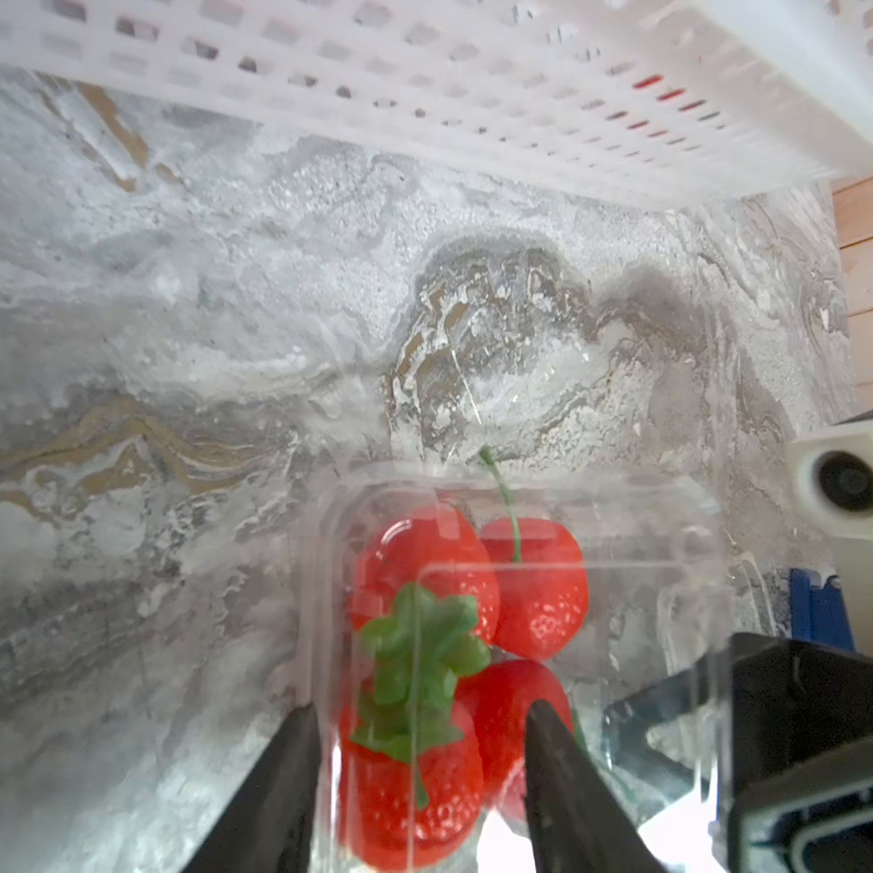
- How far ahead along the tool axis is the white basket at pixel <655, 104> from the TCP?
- 81 millimetres
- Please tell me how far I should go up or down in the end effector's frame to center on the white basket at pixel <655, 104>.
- 104 millimetres up
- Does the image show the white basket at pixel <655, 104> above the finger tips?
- yes
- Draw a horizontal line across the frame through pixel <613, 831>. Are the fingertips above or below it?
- above
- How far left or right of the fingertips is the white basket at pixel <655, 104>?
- 57 millimetres right
